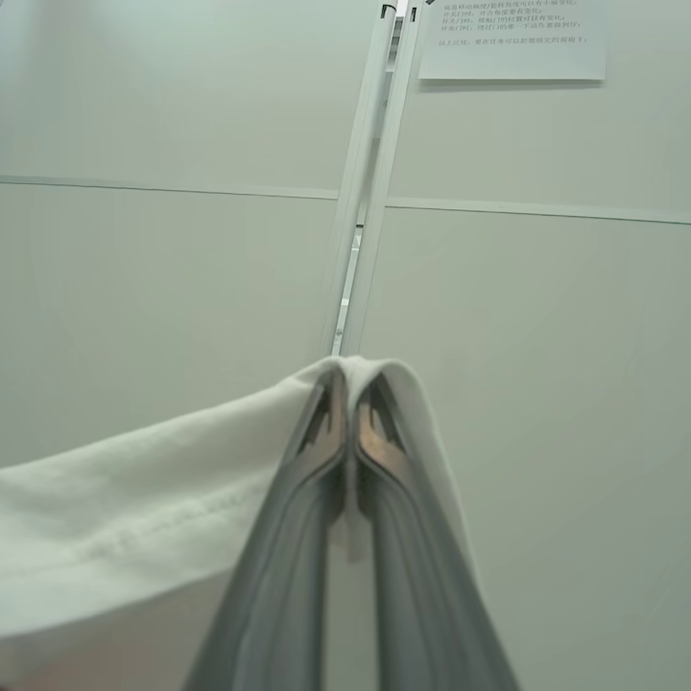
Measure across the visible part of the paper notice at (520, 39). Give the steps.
True span: about 30.3 cm
Edge pixels: (427, 39), (604, 39)
Apparent span = 604 - 427 = 177 px
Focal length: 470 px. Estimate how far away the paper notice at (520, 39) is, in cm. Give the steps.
Depth = focal length * true span / apparent span = 470 * 30.3 / 177 = 80.5 cm
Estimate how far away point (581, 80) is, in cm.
78.2
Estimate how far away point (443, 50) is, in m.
0.84
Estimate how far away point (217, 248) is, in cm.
79.1
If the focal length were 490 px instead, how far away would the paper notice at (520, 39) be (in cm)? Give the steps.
Depth = focal length * true span / apparent span = 490 * 30.3 / 177 = 83.9 cm
